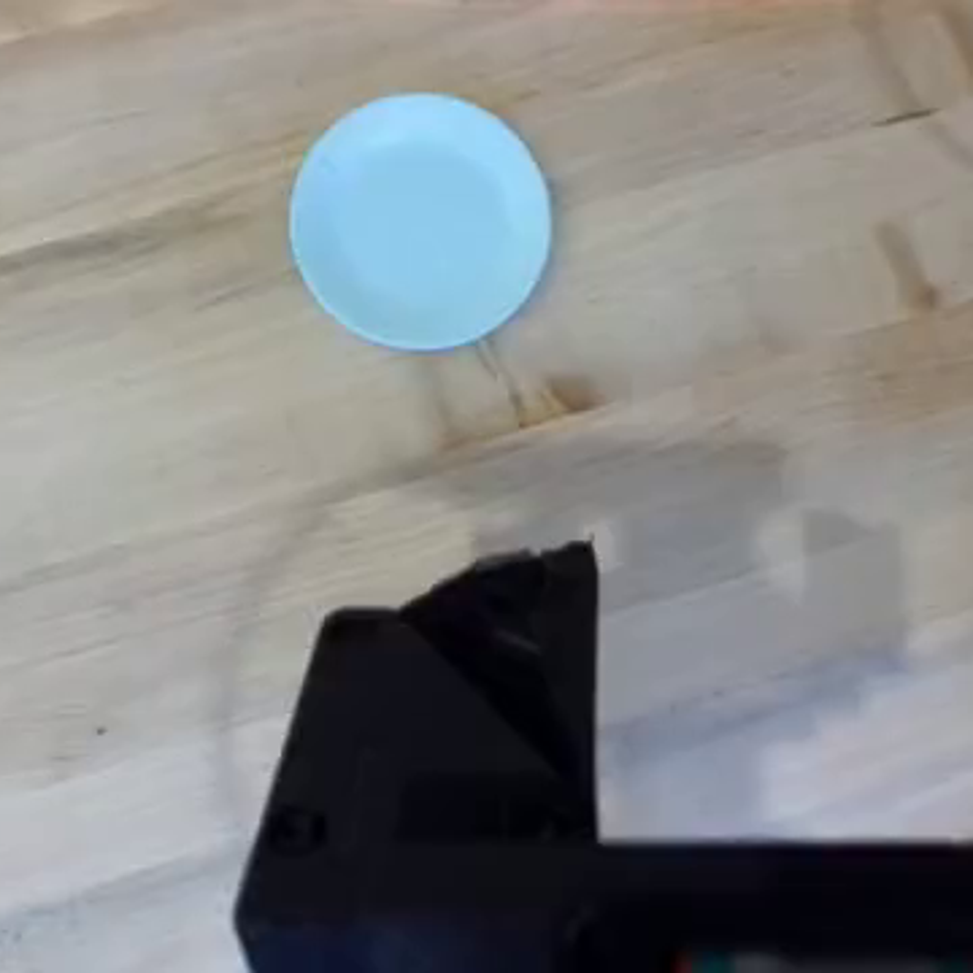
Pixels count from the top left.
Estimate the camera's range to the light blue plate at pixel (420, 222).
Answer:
0.440 m.
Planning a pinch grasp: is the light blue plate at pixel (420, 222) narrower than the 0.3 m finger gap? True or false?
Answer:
True.
